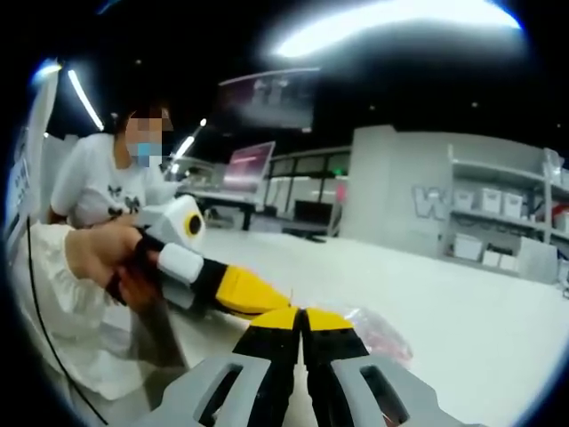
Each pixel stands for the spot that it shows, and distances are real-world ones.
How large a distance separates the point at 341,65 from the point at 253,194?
243.0 centimetres

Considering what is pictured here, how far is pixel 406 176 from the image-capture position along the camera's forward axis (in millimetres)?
2494

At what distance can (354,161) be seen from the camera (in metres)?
3.01

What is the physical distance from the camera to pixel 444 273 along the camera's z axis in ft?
1.73

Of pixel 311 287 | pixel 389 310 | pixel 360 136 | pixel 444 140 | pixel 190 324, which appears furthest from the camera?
pixel 360 136

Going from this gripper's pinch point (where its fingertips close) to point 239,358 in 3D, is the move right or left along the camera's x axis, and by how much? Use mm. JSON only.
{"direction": "left", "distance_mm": 33}

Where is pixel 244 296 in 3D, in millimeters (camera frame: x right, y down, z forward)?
(-38, 55, 126)

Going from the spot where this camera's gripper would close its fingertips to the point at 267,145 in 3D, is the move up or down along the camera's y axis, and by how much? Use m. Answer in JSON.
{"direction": "up", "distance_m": 0.371}

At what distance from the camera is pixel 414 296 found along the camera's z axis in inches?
11.37

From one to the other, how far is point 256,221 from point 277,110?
78.37 inches

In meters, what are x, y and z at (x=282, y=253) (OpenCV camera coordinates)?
(-0.037, 0.089, 0.504)

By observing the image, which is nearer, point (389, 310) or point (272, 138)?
point (389, 310)

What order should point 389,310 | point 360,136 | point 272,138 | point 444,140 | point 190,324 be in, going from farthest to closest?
point 360,136
point 444,140
point 272,138
point 389,310
point 190,324

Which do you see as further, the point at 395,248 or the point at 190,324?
the point at 395,248

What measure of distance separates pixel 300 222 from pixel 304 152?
250.1 centimetres

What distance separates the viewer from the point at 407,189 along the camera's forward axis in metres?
2.48

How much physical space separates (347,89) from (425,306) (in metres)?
3.02

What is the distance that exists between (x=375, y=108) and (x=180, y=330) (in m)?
3.29

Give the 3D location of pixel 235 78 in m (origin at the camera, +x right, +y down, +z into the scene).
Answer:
(-0.329, -0.770, 0.765)

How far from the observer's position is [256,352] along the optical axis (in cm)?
6.3

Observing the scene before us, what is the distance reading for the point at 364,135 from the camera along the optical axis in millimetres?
2922

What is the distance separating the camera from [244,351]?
0.06 meters

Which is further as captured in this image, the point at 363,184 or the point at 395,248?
the point at 363,184

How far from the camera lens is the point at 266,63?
6.354 feet

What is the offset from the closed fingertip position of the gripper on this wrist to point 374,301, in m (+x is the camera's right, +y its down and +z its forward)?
(0.115, 0.073, 0.137)

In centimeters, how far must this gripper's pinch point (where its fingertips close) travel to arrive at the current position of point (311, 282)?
19.9

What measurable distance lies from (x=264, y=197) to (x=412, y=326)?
517.7 centimetres
